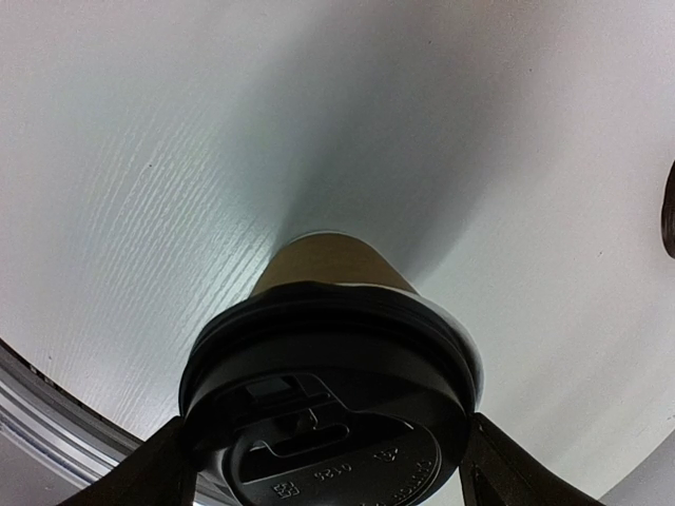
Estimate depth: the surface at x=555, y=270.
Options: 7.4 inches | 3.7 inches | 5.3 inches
7.4 inches
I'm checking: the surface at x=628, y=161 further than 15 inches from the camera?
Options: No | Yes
No
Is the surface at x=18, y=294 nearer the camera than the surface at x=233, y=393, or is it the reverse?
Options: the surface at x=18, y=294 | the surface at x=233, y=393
the surface at x=233, y=393
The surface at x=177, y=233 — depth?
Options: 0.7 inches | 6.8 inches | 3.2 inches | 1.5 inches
6.8 inches
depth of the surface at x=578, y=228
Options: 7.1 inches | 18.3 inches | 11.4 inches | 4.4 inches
7.1 inches
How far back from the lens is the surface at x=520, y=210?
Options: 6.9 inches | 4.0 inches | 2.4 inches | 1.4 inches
6.9 inches
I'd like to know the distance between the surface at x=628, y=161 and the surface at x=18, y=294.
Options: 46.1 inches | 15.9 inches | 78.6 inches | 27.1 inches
15.9 inches
